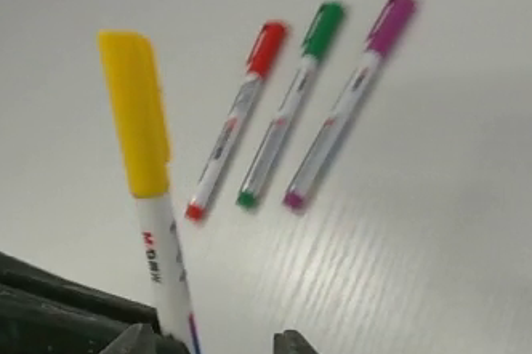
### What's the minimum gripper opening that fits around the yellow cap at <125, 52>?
Just about 0.5 in.

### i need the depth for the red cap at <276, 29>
Approximately 15.7 in.

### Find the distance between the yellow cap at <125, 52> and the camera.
The depth is 5.9 in.

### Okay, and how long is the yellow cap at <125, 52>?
Somewhere around 1.6 in.

